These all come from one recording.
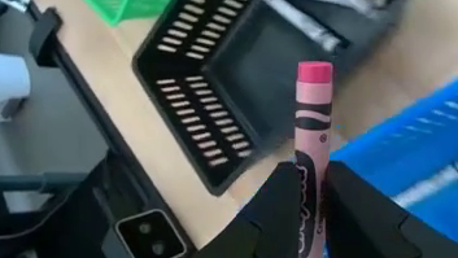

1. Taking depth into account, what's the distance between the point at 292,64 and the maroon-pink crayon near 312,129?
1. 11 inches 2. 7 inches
2.
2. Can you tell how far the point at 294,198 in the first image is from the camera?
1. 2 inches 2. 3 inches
2.
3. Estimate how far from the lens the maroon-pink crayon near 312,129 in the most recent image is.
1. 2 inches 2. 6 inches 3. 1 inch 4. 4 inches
4.
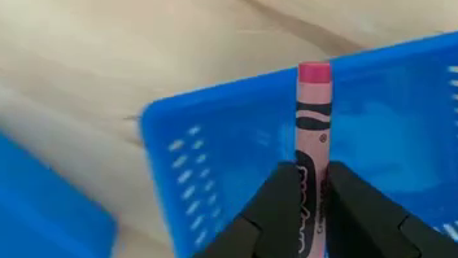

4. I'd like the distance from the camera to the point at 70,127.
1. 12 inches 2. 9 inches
2.
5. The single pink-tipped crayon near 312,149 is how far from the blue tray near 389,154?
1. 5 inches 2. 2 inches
1.
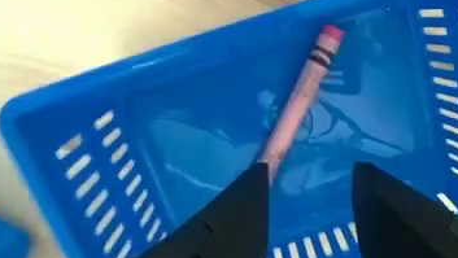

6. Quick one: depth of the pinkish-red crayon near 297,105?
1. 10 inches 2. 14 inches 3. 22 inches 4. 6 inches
4.
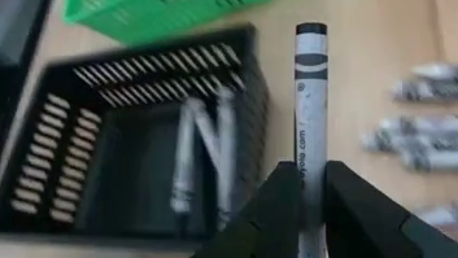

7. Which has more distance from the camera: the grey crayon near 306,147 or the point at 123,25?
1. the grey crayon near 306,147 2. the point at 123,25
2.
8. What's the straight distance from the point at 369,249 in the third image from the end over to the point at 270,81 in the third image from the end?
4 inches
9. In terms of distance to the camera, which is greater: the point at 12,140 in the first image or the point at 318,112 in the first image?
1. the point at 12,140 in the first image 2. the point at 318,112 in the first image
1.
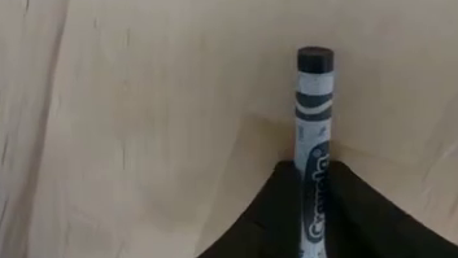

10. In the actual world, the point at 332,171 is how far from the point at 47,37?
3 inches
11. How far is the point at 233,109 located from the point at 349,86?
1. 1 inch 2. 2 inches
1.
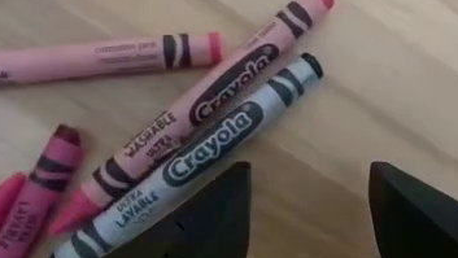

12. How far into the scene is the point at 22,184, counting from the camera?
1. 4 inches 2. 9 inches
1.
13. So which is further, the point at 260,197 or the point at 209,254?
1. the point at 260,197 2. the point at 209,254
1.
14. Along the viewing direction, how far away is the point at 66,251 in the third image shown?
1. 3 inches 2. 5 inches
2.
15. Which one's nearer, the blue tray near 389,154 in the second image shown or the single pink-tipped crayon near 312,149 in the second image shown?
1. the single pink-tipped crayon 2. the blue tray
1.
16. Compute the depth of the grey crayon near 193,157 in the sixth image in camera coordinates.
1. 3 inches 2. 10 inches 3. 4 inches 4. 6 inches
3.
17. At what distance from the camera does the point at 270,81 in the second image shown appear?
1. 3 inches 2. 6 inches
2.
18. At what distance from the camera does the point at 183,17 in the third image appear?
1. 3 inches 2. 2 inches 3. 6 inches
3.
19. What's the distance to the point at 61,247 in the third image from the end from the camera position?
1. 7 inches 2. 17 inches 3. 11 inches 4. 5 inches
3.
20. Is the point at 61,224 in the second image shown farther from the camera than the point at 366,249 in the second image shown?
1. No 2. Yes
2.
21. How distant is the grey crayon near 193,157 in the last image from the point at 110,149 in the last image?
1 inch
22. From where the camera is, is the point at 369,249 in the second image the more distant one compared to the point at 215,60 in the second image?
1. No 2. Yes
1.
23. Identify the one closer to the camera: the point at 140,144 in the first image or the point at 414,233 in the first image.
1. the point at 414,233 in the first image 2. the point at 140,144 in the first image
1.
